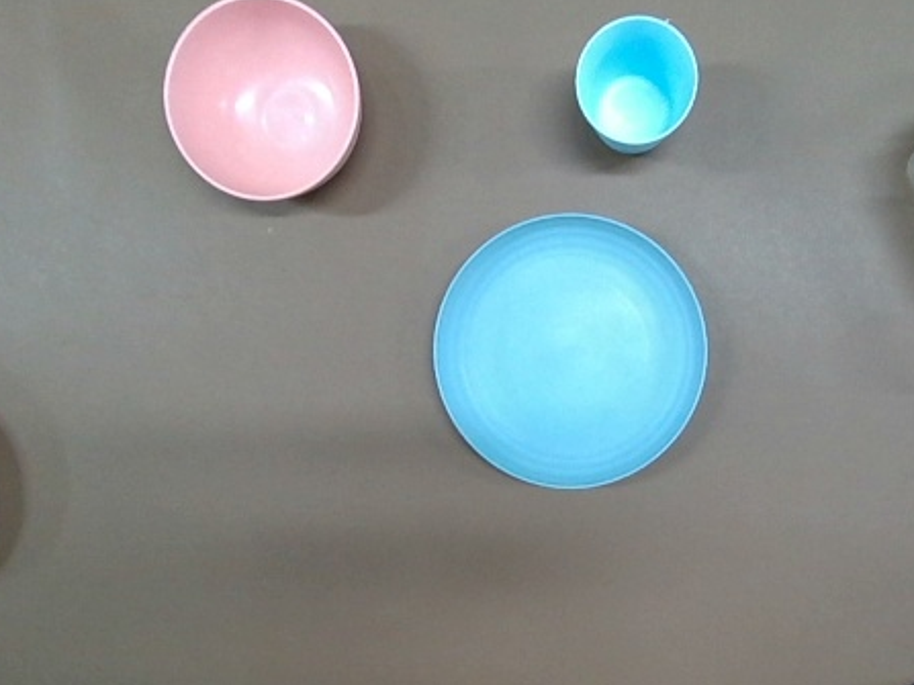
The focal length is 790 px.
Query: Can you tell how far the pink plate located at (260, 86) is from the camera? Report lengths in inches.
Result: approximately 22.6 inches
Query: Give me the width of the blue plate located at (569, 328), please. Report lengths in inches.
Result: approximately 8.0 inches
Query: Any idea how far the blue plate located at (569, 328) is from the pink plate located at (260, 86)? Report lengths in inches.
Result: approximately 11.2 inches
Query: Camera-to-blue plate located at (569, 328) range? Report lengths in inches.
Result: approximately 23.5 inches
